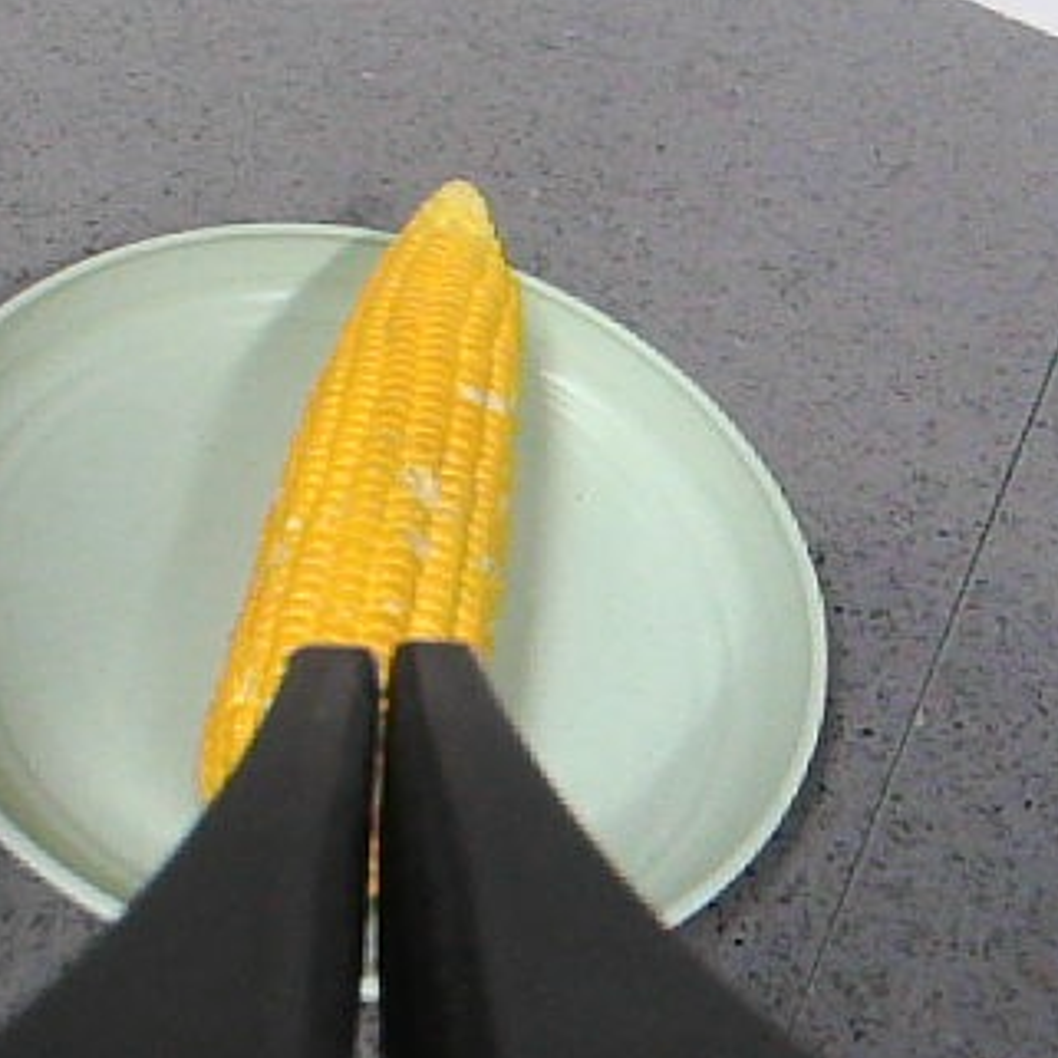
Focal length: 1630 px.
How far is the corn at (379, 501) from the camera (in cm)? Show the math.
Physical size ~ 4.6 cm
Edge pixels: (284, 473), (505, 539)
Apparent size = sqrt((505 - 284)**2 + (539 - 473)**2) = 231 px
Distance = focal length * physical size / apparent size = 1630 * 4.6 / 231 = 32.5 cm
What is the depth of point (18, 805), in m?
0.289
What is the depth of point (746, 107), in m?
0.536
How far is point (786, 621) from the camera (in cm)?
34.6
